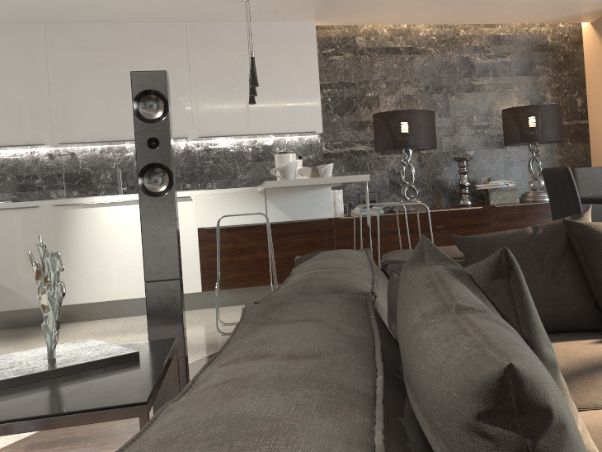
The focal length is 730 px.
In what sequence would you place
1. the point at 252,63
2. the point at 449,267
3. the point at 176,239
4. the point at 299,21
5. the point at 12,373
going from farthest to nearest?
the point at 299,21
the point at 252,63
the point at 176,239
the point at 12,373
the point at 449,267

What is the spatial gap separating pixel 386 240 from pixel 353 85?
166cm

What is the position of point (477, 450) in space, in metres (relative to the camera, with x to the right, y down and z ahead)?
(0.18, 0.23, 0.73)

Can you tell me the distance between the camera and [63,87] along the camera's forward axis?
655cm

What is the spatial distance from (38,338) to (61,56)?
2411mm

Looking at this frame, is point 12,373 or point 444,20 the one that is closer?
point 12,373

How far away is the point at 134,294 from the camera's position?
20.7 feet

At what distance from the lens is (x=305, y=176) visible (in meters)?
6.47

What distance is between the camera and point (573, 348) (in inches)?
72.5

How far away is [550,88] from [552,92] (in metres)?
0.05

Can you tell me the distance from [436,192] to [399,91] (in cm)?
108

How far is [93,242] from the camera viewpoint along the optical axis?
6.27 meters

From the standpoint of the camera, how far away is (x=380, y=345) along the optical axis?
111 cm

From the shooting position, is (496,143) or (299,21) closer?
(299,21)

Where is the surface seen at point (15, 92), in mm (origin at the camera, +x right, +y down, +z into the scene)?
(-2351, -1125, 6522)

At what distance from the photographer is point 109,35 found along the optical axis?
21.5 feet

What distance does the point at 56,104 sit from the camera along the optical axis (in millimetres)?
6550

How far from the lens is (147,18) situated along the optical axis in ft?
21.1

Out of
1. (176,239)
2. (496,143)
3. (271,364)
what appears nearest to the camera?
(271,364)

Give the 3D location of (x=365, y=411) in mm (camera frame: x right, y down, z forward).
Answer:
(69, 196, 779)

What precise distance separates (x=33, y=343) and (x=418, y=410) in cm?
506

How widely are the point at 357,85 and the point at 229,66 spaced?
4.14 feet

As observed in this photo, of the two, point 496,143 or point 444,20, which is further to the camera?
point 496,143
